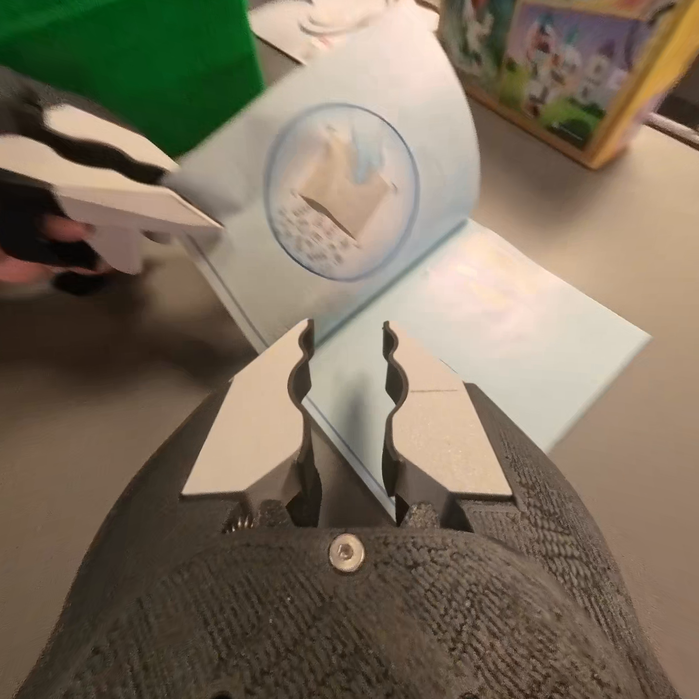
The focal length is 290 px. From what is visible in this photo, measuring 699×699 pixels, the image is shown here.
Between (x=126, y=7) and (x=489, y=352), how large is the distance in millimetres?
325

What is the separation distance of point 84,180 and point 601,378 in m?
0.269

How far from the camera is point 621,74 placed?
17.9 centimetres

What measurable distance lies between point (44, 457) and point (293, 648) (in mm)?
218

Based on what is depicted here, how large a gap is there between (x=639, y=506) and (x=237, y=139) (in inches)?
9.92

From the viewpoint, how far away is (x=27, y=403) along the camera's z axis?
0.188 metres

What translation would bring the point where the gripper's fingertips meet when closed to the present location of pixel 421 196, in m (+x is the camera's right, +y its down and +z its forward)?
(0.041, -0.075, 0.015)

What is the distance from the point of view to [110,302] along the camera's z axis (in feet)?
0.711

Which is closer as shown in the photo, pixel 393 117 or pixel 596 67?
pixel 393 117

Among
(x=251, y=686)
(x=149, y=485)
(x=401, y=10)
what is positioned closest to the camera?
(x=251, y=686)

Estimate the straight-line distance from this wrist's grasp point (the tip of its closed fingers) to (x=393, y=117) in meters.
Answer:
0.108

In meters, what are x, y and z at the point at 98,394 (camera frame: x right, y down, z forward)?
(-0.160, 0.028, 0.186)

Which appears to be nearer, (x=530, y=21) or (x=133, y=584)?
(x=133, y=584)

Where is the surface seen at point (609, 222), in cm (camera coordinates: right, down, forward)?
(17.7, -8.6, 19.9)

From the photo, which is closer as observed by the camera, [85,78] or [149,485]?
[149,485]

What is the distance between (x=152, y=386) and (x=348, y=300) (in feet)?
0.442

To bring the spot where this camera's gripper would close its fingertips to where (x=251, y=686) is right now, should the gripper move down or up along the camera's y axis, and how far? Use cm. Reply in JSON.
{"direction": "down", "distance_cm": 5.7}

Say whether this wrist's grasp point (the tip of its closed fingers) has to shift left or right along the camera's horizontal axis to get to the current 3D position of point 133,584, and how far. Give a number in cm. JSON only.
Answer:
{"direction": "left", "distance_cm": 3.6}

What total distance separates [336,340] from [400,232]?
0.074 meters

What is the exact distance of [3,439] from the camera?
18.0 centimetres

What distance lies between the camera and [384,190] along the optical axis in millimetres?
159

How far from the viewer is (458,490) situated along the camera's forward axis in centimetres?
6.3

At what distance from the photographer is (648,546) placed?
0.416 feet

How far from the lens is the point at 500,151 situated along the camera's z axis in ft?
0.787

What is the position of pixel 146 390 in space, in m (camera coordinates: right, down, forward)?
(-0.127, 0.026, 0.184)

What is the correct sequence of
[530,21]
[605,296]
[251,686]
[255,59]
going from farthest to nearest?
[255,59], [530,21], [605,296], [251,686]

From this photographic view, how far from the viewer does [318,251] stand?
0.160m
